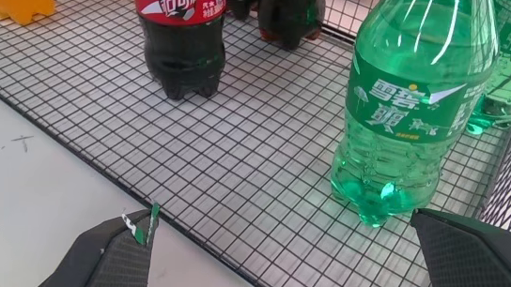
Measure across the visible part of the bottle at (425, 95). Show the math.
True size ≈ 6.2 cm
Endpoints: (352, 62), (469, 115)
Size in the image = √((469 − 352)² + (115 − 62)²) = 128 px
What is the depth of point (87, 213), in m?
0.233
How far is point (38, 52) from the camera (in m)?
0.337
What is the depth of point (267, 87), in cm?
32.8
